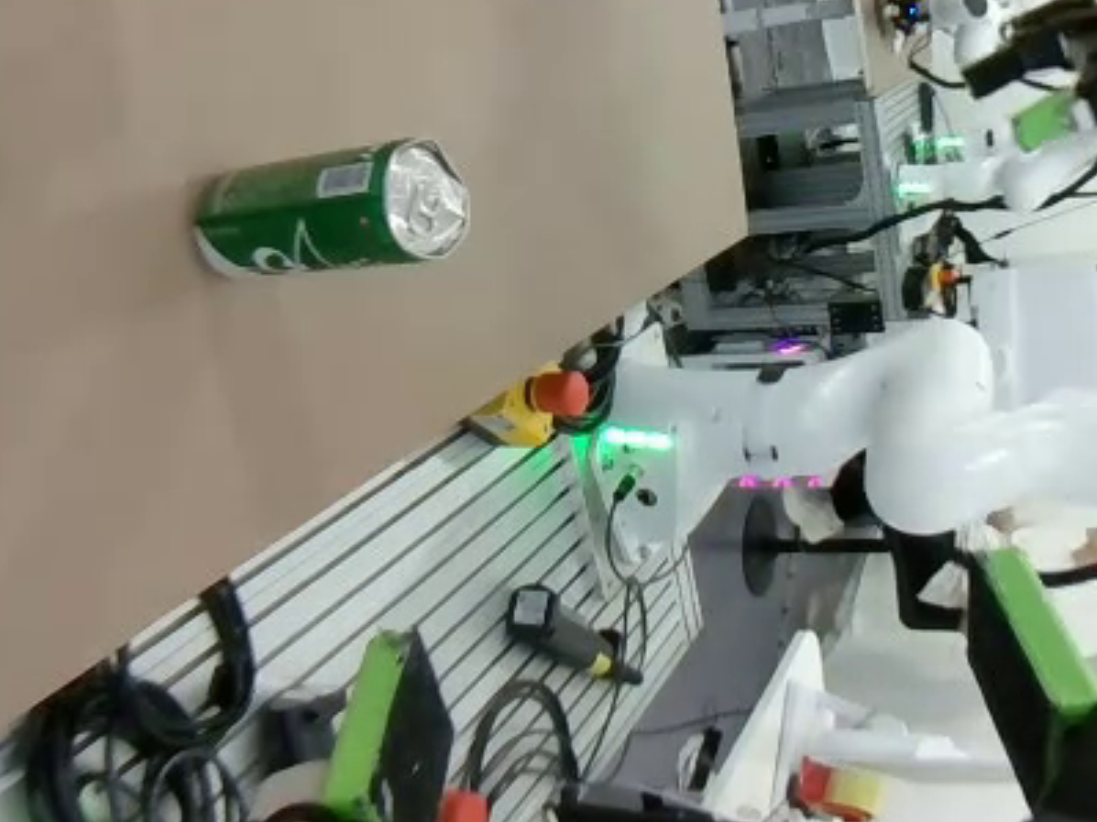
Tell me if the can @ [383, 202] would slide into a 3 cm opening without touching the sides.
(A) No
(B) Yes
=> A
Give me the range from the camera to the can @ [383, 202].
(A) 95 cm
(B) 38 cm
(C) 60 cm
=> B
